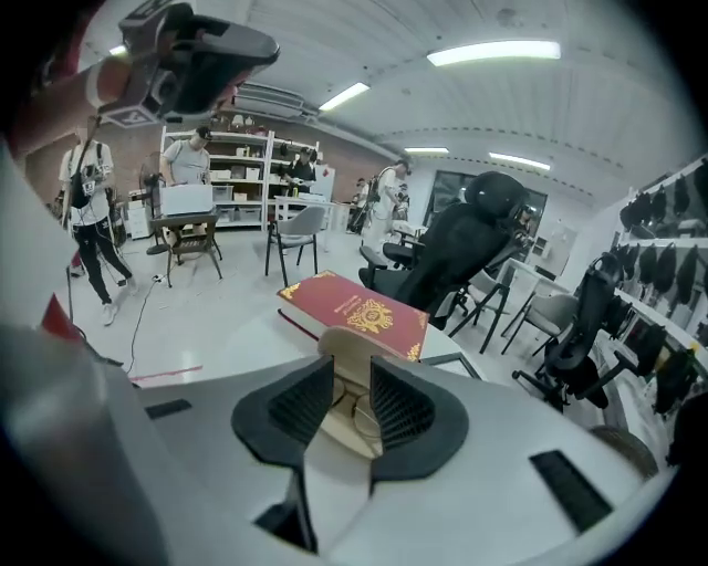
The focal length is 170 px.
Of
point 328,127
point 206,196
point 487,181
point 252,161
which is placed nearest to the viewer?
point 487,181

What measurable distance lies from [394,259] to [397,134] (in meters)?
3.875

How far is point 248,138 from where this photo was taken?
2289 mm

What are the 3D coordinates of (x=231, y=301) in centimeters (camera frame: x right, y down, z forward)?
(-109.1, 21.6, 128.9)

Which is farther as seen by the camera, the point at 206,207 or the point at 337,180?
the point at 337,180

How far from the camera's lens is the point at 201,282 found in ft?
4.551

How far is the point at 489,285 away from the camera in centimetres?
100.7

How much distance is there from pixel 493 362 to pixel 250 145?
510.4 centimetres

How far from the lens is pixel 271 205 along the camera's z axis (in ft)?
10.571

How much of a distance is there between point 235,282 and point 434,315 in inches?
71.45

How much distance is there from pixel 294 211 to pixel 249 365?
8.026ft

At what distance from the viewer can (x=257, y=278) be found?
5.519 feet

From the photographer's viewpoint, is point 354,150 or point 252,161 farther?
point 354,150

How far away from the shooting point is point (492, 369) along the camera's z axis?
102.3cm

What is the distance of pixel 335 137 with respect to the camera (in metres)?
3.524

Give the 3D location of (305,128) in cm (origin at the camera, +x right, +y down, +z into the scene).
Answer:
(-113.2, -352.3, 308.5)

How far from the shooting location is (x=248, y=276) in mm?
1669

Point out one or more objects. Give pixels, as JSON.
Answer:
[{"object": "thin wire-rimmed glasses", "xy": [360, 418]}]
